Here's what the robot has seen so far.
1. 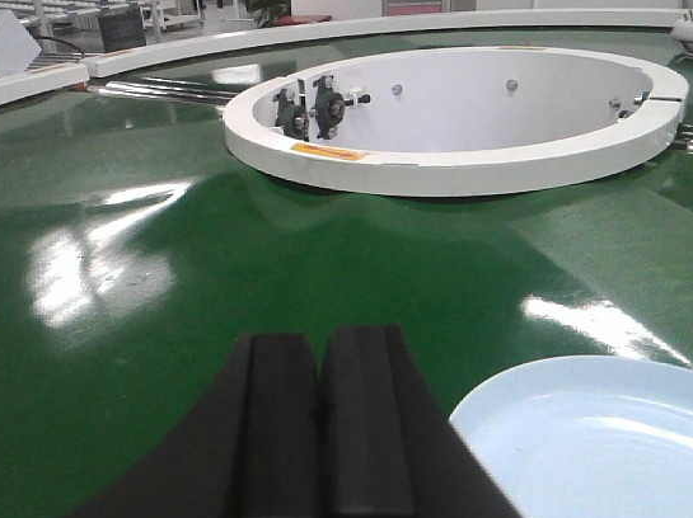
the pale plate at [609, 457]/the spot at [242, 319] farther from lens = spot at [242, 319]
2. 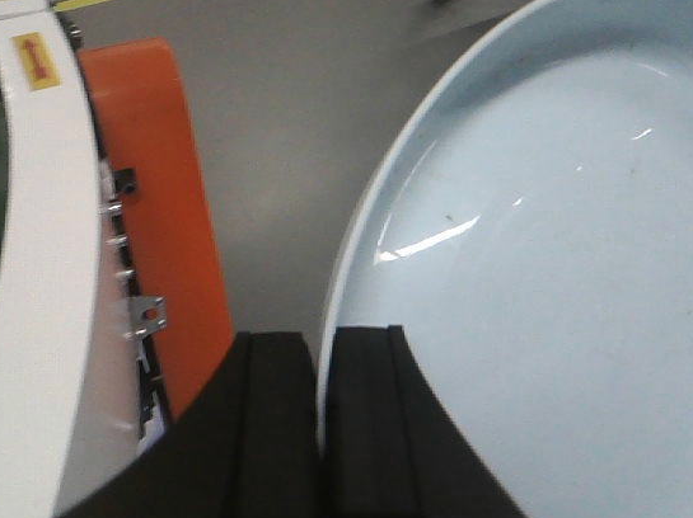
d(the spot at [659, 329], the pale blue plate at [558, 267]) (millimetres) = 34
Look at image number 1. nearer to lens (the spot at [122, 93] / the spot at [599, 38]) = spot at [122, 93]
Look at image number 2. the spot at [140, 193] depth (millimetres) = 585
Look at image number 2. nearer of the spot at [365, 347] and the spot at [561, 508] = spot at [365, 347]
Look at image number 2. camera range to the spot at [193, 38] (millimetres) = 1937
